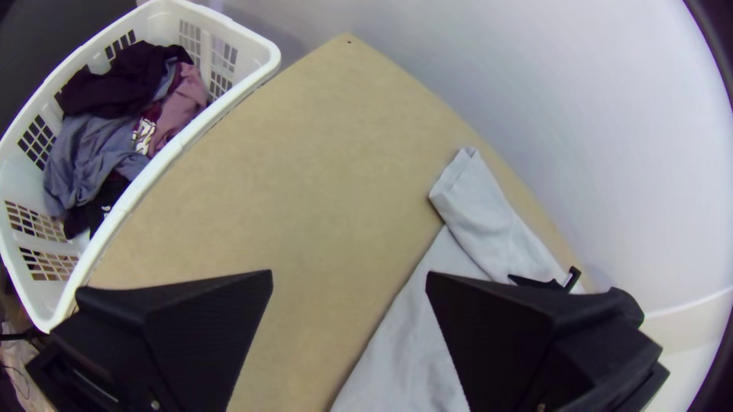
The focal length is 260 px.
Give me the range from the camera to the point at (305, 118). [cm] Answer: 32 centimeters
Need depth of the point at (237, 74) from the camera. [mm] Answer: 416 millimeters
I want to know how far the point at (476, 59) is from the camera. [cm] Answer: 39 centimeters
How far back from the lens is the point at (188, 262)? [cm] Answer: 23 centimeters
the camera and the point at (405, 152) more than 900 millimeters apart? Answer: no
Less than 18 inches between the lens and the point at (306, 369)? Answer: yes
